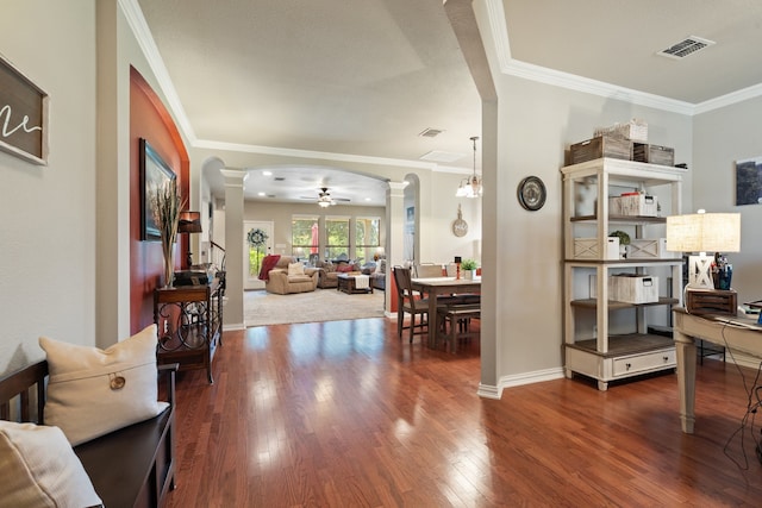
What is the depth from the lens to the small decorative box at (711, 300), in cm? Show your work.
Opposite edges: (684, 300), (737, 303)
Real size across the line of sight ≈ 31.7 cm
Size in the image = √((737 − 684)² + (303 − 300)²) = 53 px
Focal length ≈ 360 px
Depth = focal length × real size / size in the image = 360 × 31.7 / 53 = 215.3 cm
